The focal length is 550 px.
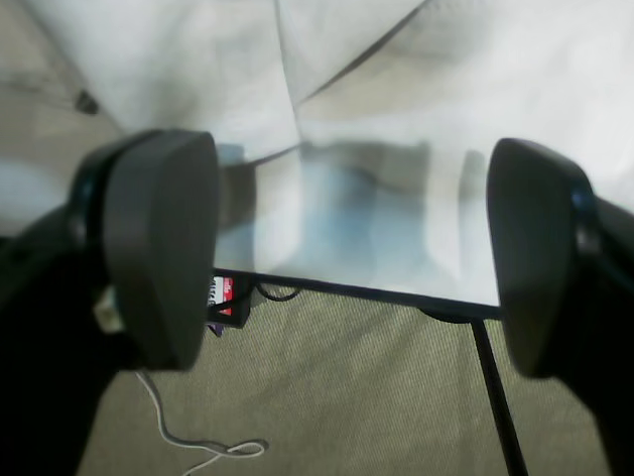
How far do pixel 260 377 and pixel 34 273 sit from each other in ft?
3.439

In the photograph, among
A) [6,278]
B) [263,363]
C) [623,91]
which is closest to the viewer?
[6,278]

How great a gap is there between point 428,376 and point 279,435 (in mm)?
331

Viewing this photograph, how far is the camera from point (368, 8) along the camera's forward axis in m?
0.136

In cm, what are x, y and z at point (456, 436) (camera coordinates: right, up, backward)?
(27.6, -39.1, -109.1)

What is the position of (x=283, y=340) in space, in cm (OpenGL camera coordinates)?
(-6.1, -19.0, -104.3)

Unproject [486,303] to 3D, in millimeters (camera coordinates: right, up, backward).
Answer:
(52, -20, -169)

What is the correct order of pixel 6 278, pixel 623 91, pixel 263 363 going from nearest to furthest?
pixel 6 278 < pixel 623 91 < pixel 263 363

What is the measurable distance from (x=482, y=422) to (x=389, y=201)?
1027 millimetres

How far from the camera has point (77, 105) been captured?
154 millimetres

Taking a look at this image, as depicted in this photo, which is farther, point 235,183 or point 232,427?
point 232,427

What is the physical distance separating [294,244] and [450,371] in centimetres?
93.5

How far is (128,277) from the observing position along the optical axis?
0.276ft

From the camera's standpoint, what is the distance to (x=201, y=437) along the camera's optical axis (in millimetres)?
1159

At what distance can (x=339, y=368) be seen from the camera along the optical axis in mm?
1056

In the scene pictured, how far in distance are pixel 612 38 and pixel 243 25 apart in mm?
93

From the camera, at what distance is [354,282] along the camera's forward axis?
0.169 meters

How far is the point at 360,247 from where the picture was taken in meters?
0.165

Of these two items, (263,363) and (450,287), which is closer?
(450,287)

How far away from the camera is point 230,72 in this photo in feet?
0.463

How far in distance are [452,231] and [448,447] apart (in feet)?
3.456

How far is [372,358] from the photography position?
3.404 ft

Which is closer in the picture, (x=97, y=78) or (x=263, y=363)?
(x=97, y=78)
